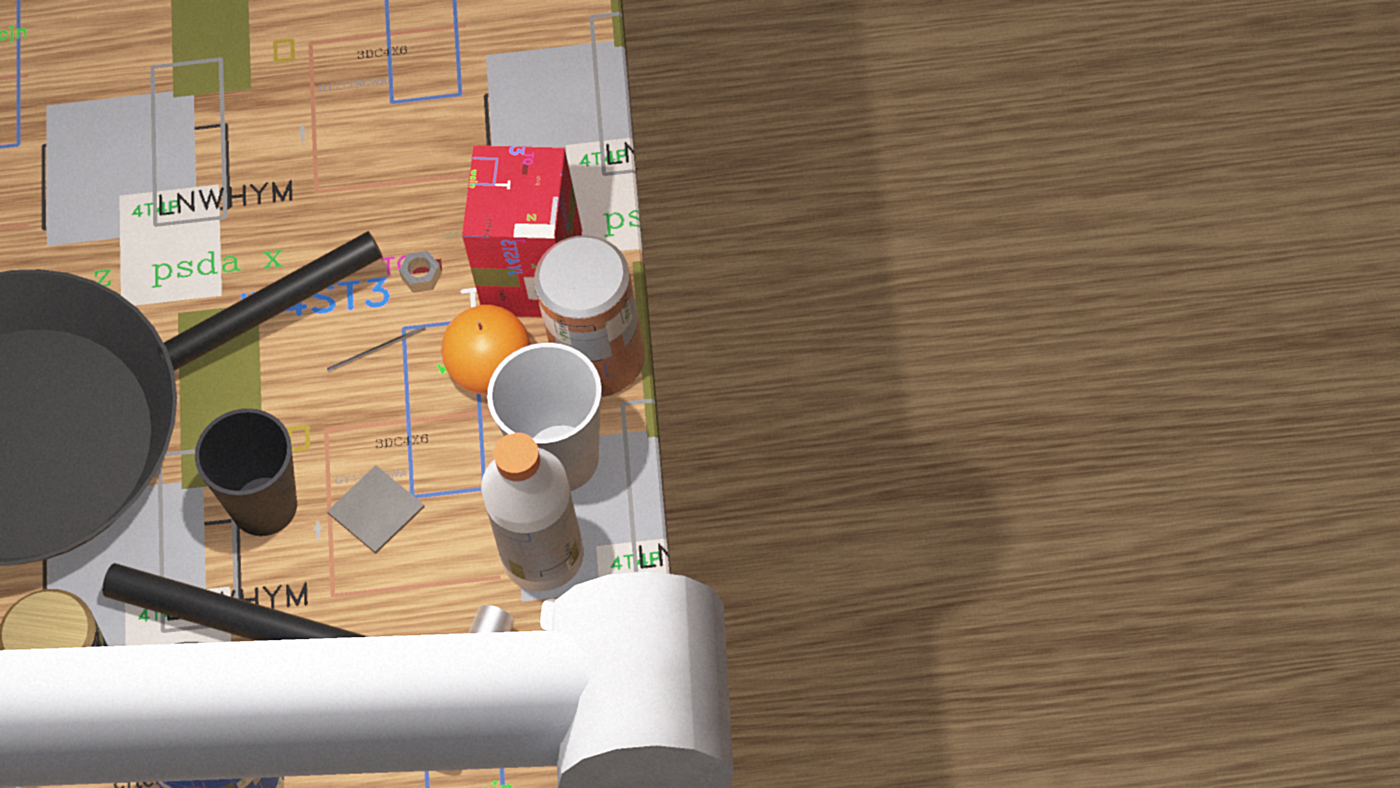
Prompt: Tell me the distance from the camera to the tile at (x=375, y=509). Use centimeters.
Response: 294 cm.

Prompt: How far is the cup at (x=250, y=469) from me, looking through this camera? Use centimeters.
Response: 295 cm.

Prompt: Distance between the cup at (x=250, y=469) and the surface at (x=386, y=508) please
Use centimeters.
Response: 10 cm.

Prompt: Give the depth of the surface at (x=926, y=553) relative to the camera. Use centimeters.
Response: 369 cm.

